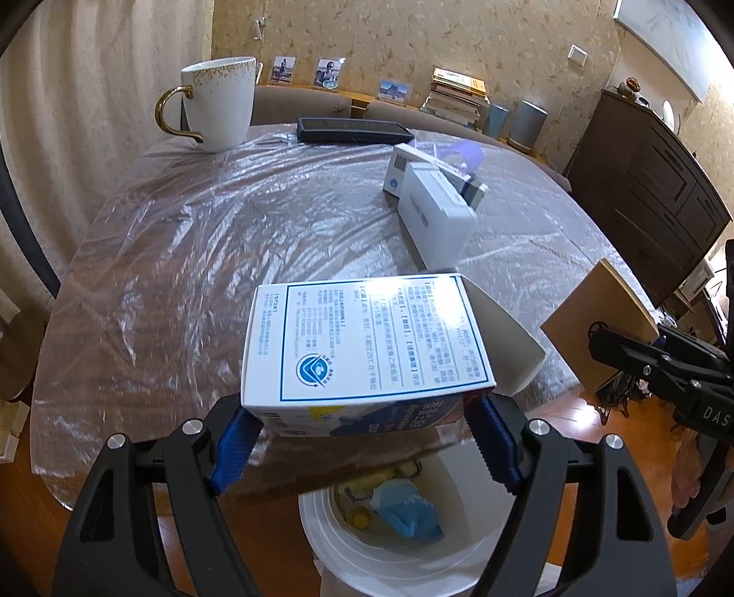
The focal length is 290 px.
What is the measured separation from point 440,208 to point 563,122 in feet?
4.688

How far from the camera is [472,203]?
0.232 meters

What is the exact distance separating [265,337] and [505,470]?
0.081m

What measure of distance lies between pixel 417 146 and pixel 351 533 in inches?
22.83

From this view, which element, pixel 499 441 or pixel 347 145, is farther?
pixel 347 145

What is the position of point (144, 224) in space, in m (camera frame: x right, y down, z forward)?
(-0.198, -0.066, 0.196)

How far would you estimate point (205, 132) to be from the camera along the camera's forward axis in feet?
0.832

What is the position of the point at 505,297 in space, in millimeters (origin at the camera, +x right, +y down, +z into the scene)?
(112, -1, 216)

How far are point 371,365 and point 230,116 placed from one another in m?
0.324

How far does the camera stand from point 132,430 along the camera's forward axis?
0.107 meters

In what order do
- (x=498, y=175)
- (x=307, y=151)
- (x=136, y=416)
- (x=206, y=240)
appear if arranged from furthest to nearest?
(x=498, y=175) → (x=307, y=151) → (x=206, y=240) → (x=136, y=416)

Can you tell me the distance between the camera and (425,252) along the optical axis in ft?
0.708

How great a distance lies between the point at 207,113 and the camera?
23.3cm

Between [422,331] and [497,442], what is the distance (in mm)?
42

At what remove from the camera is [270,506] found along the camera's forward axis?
0.107 metres

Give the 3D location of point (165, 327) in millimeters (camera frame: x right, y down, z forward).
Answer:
(-126, 18, 149)

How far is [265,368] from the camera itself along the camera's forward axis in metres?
0.078

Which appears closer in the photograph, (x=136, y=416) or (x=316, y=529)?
(x=136, y=416)

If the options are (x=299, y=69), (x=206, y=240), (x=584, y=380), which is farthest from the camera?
(x=299, y=69)

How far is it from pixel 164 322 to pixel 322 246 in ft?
0.414

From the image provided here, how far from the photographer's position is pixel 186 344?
0.479 ft

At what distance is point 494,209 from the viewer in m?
0.302

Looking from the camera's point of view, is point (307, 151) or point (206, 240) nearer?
point (206, 240)
